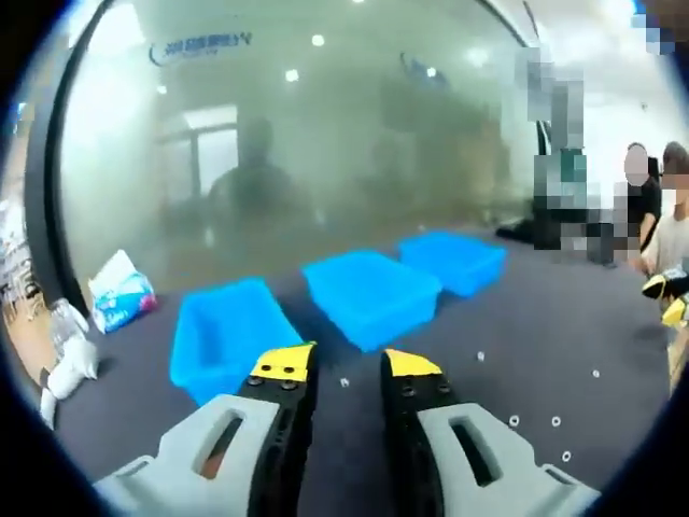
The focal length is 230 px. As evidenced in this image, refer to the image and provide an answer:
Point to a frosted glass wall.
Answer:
(322, 152)

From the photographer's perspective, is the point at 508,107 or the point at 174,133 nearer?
the point at 174,133

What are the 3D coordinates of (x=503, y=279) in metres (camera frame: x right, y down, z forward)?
(0.273, 0.053, 0.345)

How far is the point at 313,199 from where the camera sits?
0.475 m

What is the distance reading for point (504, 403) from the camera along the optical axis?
130 millimetres

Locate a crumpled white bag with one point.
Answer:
(67,366)

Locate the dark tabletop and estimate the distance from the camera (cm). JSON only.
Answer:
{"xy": [517, 323], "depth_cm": 22.8}

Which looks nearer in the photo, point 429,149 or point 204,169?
point 204,169

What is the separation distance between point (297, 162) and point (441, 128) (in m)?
0.465

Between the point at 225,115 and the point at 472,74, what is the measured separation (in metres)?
0.875

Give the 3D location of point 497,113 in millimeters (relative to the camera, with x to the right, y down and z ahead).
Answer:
(647, -603, 722)

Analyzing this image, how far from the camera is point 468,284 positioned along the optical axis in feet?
0.980

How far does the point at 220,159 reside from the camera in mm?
357

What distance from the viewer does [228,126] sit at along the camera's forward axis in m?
0.345

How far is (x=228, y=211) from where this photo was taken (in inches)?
15.49

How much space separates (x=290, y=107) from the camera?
39.1 centimetres

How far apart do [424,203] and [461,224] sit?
210 mm

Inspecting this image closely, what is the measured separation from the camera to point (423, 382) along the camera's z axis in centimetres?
7.3

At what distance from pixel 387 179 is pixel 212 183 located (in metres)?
0.402

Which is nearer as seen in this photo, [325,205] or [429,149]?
[325,205]
